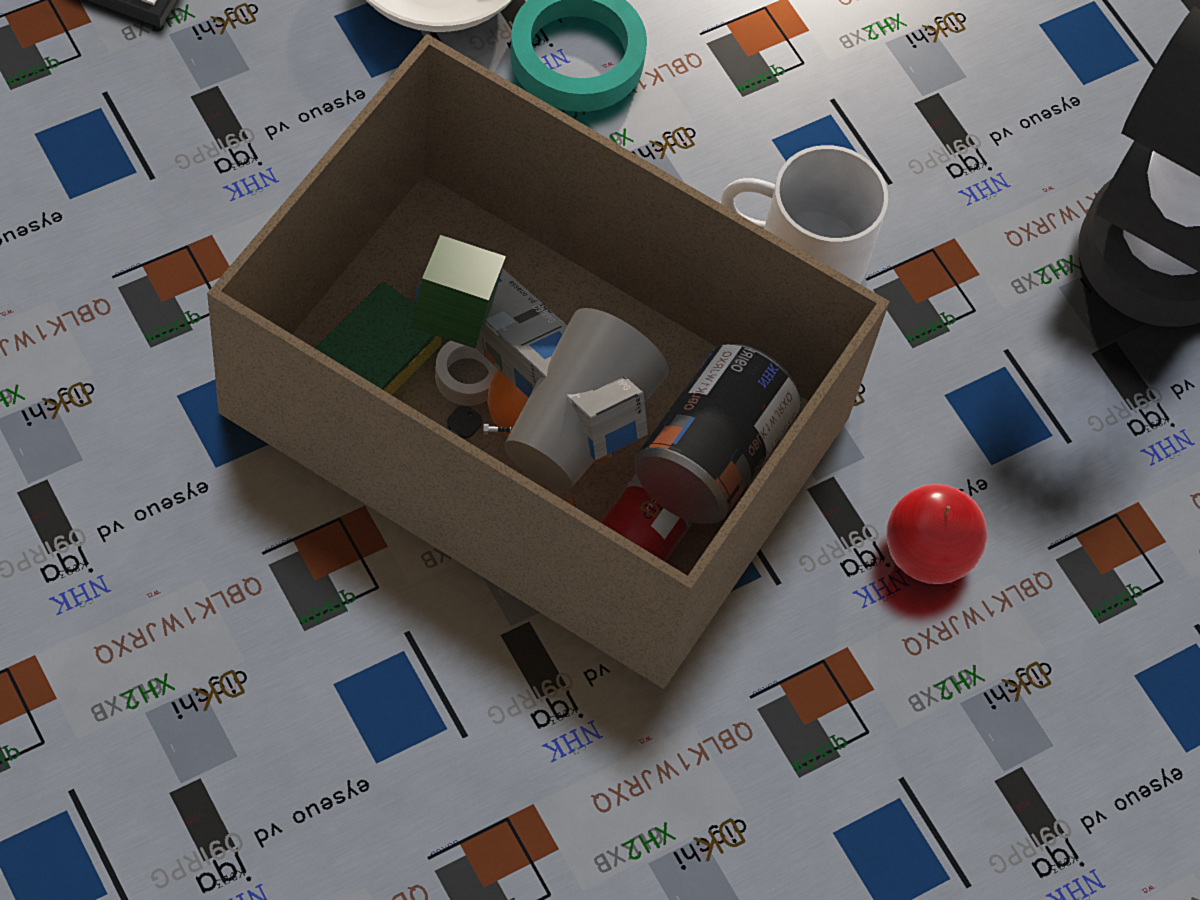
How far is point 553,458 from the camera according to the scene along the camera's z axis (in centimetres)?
178.2

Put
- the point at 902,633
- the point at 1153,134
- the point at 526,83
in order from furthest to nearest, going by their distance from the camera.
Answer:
the point at 526,83, the point at 902,633, the point at 1153,134

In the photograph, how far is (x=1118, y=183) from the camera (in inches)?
76.49

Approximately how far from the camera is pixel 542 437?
1.784 m

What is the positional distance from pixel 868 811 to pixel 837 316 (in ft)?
1.122

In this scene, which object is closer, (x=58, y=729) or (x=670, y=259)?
(x=58, y=729)

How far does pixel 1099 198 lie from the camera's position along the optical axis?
2033 mm

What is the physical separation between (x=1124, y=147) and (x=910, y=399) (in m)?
0.296

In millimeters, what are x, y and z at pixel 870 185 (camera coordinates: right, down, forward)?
(200, -196, 1977)

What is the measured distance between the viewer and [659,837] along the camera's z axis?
180.7 cm

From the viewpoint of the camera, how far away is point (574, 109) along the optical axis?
6.791 feet

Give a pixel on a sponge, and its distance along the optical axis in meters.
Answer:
(380, 340), 1.929 meters

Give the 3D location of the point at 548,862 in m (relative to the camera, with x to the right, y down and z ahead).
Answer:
(-0.035, 0.277, 1.792)

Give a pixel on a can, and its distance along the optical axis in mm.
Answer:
(717, 433), 1805 mm

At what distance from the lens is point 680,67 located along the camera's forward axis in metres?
2.100

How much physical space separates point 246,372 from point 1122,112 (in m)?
0.743

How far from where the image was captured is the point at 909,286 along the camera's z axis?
6.640ft

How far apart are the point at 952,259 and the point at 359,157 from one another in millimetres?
470

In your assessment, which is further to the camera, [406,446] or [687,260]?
[687,260]
